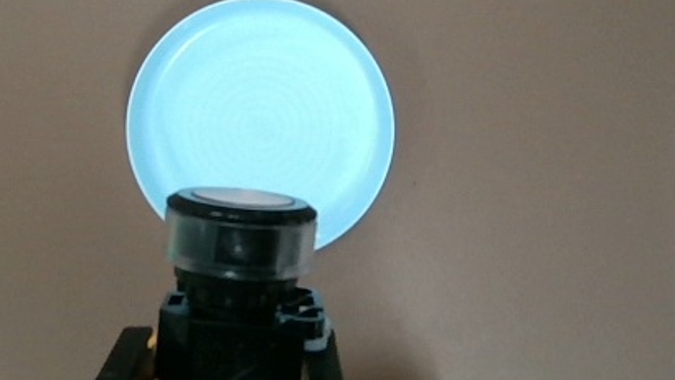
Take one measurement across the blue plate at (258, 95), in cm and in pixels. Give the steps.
Actual size ≈ 18.4 cm
Opposite edges: (133, 89), (393, 141)
Apparent size = √((393 − 133)² + (141 − 89)²) = 265 px
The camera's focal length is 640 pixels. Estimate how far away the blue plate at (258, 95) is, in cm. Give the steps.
Distance = focal length × actual size / apparent size = 640 × 18.4 / 265 = 44.4 cm
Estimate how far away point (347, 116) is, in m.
0.450
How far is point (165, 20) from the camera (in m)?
0.449
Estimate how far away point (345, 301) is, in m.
0.483
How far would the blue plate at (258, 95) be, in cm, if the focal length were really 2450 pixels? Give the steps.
Distance = focal length × actual size / apparent size = 2450 × 18.4 / 265 = 170.1 cm
